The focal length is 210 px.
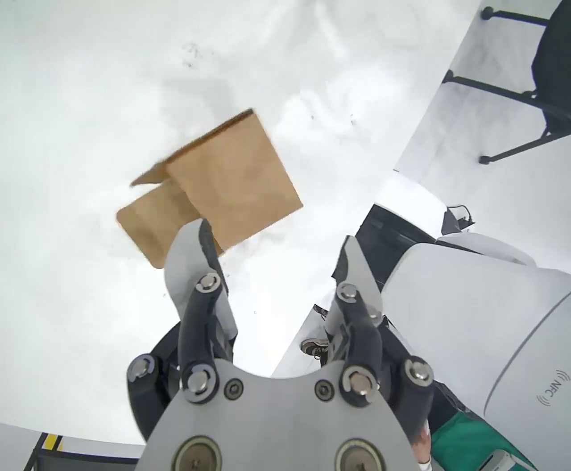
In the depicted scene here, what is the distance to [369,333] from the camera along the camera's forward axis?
0.07 metres

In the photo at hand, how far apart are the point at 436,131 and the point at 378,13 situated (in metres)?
1.15

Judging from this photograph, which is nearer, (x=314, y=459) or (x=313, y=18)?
(x=314, y=459)

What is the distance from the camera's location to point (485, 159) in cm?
118.8

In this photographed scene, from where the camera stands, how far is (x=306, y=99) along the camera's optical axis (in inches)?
9.48

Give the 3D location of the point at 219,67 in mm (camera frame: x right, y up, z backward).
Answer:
(-60, 177, -210)

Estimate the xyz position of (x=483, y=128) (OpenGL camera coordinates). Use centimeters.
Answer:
(118.8, 65.3, -114.1)

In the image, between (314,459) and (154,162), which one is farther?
(154,162)

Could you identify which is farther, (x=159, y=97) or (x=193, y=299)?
(x=159, y=97)

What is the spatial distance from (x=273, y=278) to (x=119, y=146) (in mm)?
237

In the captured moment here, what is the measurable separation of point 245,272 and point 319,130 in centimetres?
20.4

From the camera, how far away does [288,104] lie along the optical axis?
0.24m

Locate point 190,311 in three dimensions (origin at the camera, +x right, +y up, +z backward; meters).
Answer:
(-0.032, -0.025, -0.077)

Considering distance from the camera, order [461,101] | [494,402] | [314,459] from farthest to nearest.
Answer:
1. [461,101]
2. [494,402]
3. [314,459]

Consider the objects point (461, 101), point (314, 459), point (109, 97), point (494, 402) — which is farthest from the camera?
point (461, 101)

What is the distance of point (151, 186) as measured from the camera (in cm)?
22.9

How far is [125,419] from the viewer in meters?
0.32

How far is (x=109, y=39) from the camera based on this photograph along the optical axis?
0.18 m

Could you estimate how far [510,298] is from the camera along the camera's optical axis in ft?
0.74

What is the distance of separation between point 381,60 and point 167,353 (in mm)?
352

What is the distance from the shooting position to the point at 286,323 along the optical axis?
1.130ft

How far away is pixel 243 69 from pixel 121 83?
11.9cm

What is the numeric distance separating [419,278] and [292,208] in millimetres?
265
